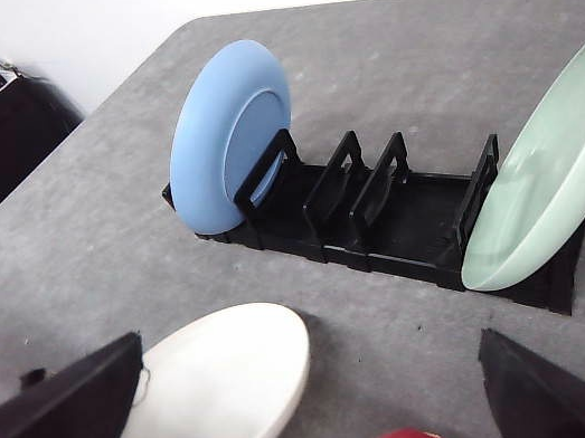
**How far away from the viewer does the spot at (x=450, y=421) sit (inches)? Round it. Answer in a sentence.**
That's 14 in.

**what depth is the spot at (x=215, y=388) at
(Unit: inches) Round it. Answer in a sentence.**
The spot at (x=215, y=388) sits about 17 in away.

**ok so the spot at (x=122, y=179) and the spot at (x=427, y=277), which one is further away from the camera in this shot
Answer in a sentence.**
I think the spot at (x=122, y=179).

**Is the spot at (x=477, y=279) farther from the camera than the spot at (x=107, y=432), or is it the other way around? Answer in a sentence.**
The spot at (x=477, y=279) is further.

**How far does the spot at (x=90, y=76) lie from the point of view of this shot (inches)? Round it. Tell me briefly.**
Estimated at 58 in.

